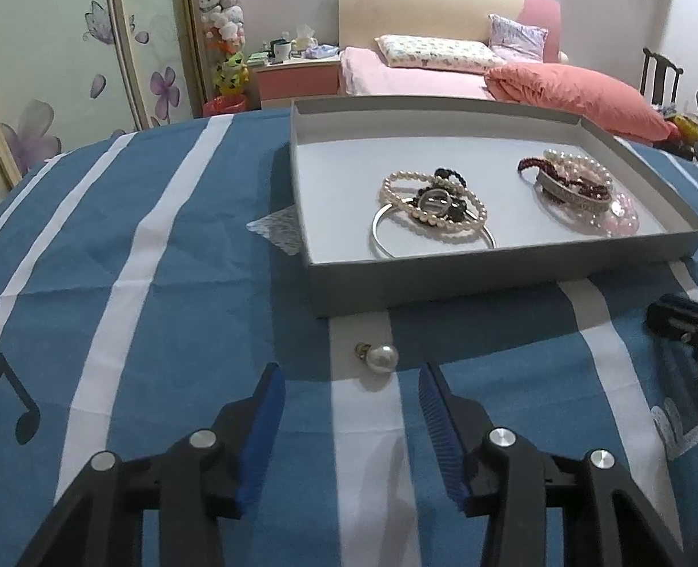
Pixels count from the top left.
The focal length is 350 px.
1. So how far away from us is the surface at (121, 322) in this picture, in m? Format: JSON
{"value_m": 0.160}
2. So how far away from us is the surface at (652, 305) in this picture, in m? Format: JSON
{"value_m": 0.152}
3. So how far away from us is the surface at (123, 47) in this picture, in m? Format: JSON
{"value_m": 0.937}
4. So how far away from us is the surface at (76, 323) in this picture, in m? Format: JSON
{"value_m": 0.158}
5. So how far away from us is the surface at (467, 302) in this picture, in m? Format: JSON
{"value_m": 0.167}
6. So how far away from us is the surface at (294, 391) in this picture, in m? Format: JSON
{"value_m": 0.139}
